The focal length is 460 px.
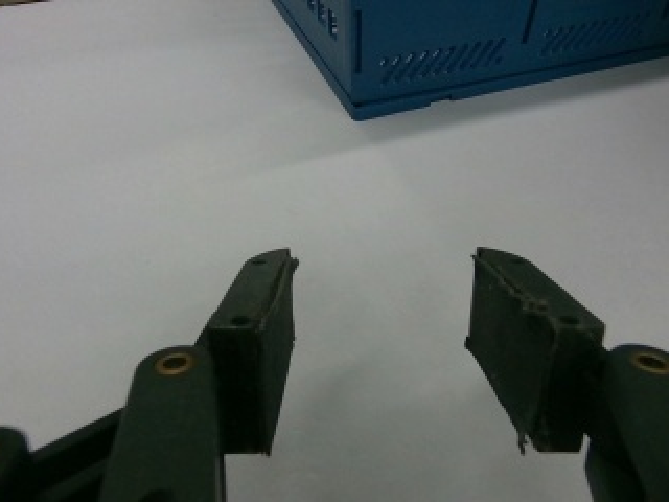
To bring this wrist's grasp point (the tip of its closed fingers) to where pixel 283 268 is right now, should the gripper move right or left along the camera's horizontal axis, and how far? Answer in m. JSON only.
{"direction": "left", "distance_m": 0.023}

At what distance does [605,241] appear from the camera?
0.155 m

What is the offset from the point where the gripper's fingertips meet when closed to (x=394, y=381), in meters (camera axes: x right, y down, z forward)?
(0.004, 0.028, 0.010)

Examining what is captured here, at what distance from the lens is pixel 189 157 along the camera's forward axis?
193 mm

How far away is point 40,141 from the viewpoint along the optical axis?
0.670 feet

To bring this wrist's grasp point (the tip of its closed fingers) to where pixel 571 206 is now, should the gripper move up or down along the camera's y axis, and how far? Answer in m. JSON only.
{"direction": "up", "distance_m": 0.025}

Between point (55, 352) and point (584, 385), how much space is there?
13.5 cm

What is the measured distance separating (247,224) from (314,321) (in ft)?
0.159

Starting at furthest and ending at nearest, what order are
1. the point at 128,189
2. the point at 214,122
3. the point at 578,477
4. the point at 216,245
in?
1. the point at 214,122
2. the point at 128,189
3. the point at 216,245
4. the point at 578,477

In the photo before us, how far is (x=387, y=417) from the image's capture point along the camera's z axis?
0.117 m

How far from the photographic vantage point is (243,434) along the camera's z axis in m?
0.073

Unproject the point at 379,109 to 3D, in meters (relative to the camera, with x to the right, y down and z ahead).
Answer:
(0.021, -0.065, 0.208)

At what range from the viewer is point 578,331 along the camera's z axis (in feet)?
0.220

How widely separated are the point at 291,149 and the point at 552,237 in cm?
11.0

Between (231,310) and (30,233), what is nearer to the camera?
(231,310)

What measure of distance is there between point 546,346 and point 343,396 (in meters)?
0.064

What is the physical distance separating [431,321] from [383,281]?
0.067 feet

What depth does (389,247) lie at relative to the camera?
15.6 centimetres

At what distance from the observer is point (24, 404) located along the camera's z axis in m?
0.122

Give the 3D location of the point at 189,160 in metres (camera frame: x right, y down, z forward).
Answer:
(-0.061, -0.038, 0.192)

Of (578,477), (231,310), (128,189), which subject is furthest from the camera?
(128,189)

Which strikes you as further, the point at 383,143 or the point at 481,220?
the point at 383,143

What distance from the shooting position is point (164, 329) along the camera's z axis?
0.136 metres

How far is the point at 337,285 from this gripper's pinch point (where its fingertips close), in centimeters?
3.5

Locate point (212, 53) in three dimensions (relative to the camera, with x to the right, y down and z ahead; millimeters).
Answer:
(-69, -112, 259)

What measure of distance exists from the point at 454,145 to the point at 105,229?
5.61 inches

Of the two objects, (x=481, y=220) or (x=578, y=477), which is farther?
(x=481, y=220)
